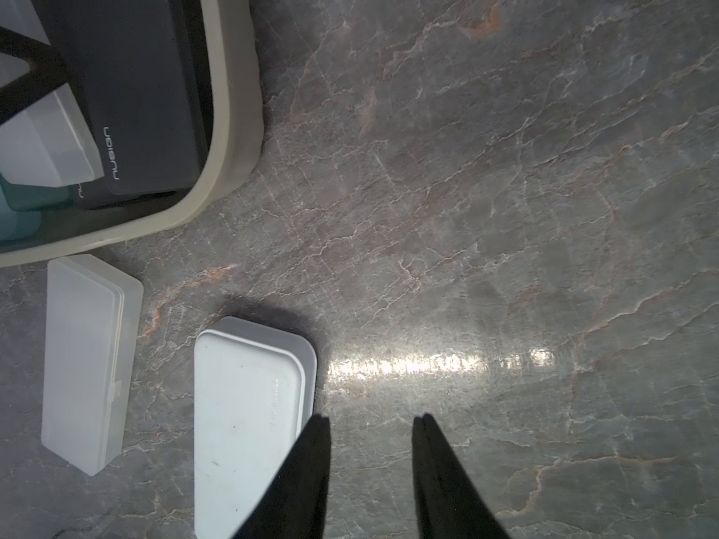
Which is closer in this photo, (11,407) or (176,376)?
(176,376)

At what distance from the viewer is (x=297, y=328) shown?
23.4 cm

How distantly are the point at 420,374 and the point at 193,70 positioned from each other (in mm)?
217

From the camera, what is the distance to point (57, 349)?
0.888ft

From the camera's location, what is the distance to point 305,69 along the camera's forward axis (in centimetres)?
18.8

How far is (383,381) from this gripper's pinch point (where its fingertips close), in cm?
13.2

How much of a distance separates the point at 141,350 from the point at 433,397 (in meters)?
0.261

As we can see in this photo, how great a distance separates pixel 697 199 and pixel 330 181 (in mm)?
204

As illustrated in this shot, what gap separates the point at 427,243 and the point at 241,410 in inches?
6.82

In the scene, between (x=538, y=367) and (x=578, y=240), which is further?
(x=538, y=367)

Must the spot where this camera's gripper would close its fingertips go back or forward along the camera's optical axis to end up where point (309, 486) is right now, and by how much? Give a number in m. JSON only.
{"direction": "back", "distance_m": 0.026}

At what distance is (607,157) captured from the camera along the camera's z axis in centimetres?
15.9

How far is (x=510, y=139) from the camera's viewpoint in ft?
0.553

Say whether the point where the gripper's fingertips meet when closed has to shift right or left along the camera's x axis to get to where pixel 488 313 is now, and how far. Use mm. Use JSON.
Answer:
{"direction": "right", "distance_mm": 80}

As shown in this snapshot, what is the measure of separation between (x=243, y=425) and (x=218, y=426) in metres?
0.023

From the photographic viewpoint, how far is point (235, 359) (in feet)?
0.710

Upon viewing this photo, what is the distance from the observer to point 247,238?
22.6cm

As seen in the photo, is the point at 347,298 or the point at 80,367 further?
the point at 80,367

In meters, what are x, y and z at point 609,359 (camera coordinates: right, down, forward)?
(0.153, 0.051, 0.182)

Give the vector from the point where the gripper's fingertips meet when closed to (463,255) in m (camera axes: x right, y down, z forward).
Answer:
(0.063, -0.057, 0.093)

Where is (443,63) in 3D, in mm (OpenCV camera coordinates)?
(48, -110, 169)

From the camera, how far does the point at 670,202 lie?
0.156m

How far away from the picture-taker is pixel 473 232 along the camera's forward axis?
0.607 feet

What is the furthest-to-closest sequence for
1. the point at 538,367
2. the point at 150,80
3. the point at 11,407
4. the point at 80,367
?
the point at 11,407, the point at 80,367, the point at 538,367, the point at 150,80

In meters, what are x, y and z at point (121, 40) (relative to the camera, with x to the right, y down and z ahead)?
(-0.122, -0.110, 0.155)

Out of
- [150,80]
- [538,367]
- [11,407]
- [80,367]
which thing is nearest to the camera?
[150,80]

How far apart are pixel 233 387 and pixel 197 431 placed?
0.054 metres
